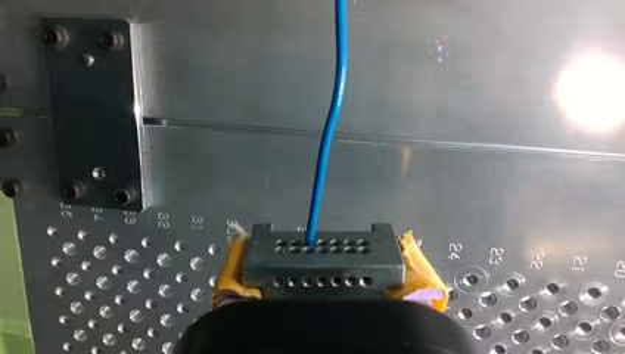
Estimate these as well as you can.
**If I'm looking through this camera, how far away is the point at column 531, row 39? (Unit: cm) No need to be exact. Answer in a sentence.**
The depth is 20 cm.

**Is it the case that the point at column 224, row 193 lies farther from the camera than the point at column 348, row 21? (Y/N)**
Y

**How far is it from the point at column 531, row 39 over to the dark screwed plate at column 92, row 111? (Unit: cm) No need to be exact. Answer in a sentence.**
It's about 22 cm.

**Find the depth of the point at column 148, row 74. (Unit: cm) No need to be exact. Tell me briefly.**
Looks like 23 cm.

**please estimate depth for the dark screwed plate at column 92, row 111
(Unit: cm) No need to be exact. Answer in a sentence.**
It's about 23 cm away.

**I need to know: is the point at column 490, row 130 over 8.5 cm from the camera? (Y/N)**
Y

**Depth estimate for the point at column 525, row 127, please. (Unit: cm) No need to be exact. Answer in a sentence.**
It's about 21 cm away.

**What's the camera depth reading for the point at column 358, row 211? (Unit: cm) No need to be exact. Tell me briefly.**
Approximately 23 cm.

